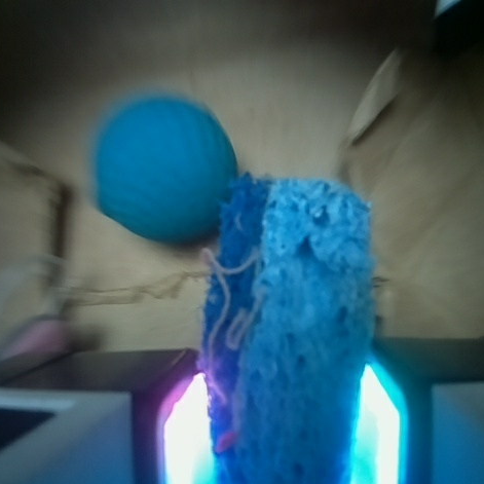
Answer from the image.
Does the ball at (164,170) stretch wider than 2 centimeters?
yes

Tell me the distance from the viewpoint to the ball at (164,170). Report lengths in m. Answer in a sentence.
The ball at (164,170) lies at roughly 0.088 meters from the camera.

